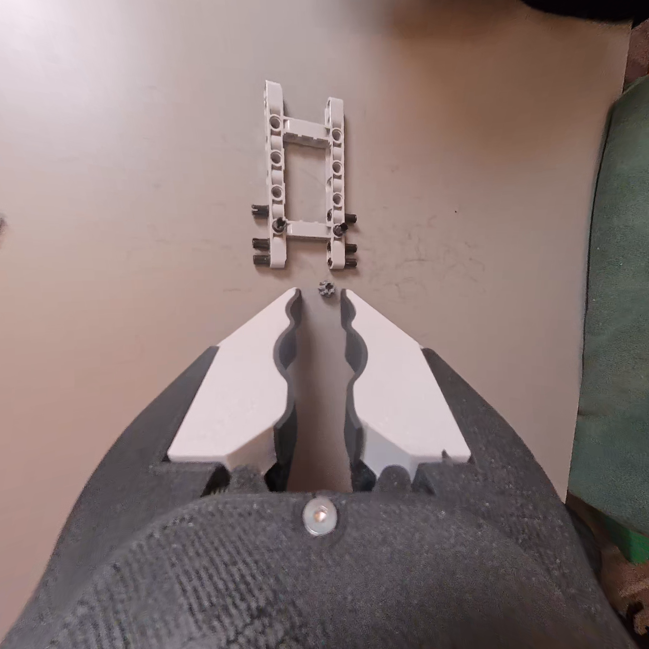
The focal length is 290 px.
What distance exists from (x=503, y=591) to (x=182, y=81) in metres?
0.194

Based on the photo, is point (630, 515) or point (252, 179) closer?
point (252, 179)

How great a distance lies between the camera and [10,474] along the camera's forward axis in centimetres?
11.8

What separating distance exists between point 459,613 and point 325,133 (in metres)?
0.176

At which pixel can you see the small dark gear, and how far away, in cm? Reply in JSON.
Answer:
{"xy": [327, 287], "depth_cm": 15.7}

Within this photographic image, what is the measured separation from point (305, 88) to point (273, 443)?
0.170 meters

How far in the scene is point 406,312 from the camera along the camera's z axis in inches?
7.19

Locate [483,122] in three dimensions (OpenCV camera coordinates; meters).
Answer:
(0.106, -0.135, 0.191)

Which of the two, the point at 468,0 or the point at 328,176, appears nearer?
the point at 328,176

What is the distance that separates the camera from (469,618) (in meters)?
0.041

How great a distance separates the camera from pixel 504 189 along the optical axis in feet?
0.666

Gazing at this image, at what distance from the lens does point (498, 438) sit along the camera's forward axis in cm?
6.9

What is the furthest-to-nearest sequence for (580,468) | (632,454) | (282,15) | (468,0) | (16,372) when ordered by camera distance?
(580,468)
(632,454)
(468,0)
(282,15)
(16,372)

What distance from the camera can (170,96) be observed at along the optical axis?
126 mm

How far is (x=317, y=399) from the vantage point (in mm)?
166

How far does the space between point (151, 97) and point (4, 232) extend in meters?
0.081

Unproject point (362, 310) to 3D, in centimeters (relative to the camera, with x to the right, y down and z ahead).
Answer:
(1.5, -0.6, 11.6)

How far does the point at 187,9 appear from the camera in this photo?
0.411 feet
